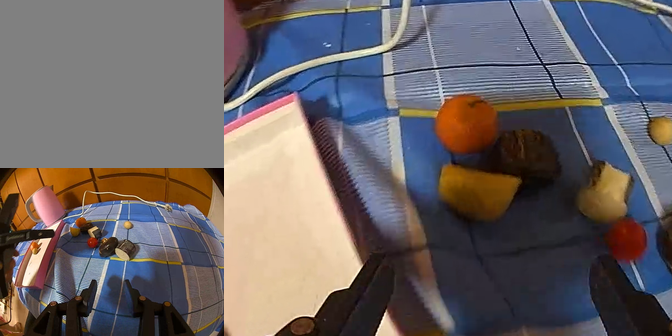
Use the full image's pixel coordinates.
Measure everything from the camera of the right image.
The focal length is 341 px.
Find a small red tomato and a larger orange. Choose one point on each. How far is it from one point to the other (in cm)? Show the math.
Small red tomato: pixel (626, 239), depth ≈ 18.6 cm
Larger orange: pixel (466, 123), depth ≈ 20.4 cm
Gap across the image ≈ 11.6 cm
Depth gap = 20.4 - 18.6 = 1.8 cm
Distance = √(gap across the image² + depth gap²) = √(11.6² + 1.8²) = 11.7 cm
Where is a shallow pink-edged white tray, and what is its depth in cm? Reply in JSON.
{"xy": [234, 201], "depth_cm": 18.0}
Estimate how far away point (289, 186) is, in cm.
19.1
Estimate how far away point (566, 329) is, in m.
0.168
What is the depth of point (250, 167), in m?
0.193
